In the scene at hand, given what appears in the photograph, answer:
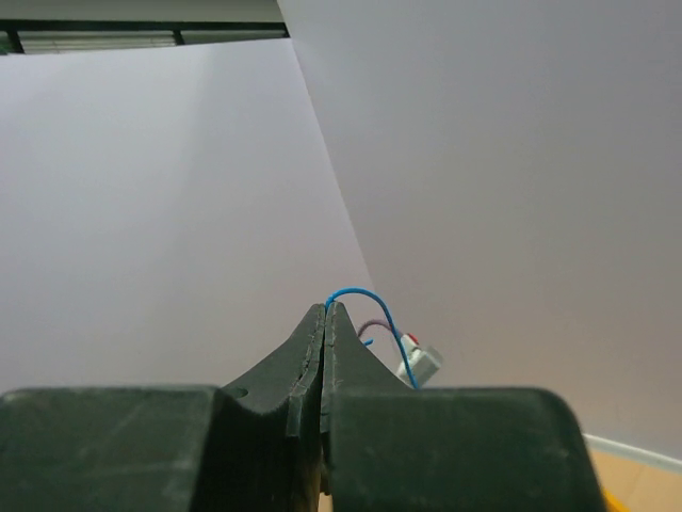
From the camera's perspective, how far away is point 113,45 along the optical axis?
216.5 cm

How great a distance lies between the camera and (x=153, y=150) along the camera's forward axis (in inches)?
29.97

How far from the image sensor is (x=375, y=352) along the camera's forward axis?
3.456ft

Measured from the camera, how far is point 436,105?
745 mm

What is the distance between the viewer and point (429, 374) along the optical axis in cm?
44.7

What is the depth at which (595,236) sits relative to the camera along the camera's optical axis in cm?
62.8

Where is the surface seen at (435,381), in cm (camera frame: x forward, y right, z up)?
(102.8, 22.5, -29.9)

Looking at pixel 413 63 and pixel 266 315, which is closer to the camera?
pixel 413 63

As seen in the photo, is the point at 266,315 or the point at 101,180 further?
the point at 266,315

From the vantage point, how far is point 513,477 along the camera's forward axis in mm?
30

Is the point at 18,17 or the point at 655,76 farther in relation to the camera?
the point at 18,17

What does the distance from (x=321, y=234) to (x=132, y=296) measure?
414 mm

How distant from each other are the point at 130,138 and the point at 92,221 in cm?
16.2

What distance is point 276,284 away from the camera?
897mm

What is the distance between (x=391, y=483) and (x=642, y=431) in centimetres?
85.3

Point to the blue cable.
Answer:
(364, 290)

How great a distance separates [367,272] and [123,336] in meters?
0.553

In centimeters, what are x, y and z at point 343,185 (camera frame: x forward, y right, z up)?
(101.2, 0.1, 17.7)
